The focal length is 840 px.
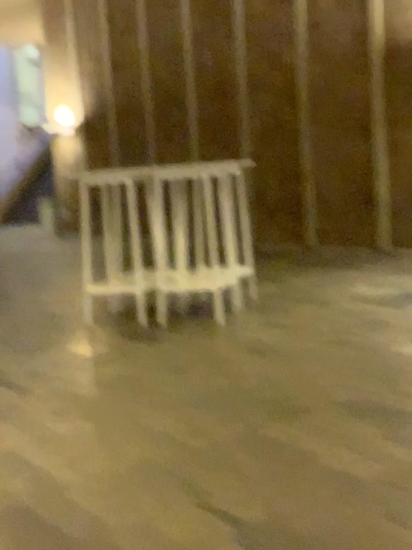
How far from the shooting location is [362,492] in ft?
9.27

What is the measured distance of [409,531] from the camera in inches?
99.1

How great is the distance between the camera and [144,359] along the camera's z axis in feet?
15.8

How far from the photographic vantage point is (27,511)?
2836 millimetres

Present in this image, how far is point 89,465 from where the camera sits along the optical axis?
3250mm

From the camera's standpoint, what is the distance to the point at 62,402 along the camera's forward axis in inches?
161

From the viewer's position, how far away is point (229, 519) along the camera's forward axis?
2692 mm

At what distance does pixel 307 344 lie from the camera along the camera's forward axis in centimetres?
490

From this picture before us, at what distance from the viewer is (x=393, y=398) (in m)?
3.81
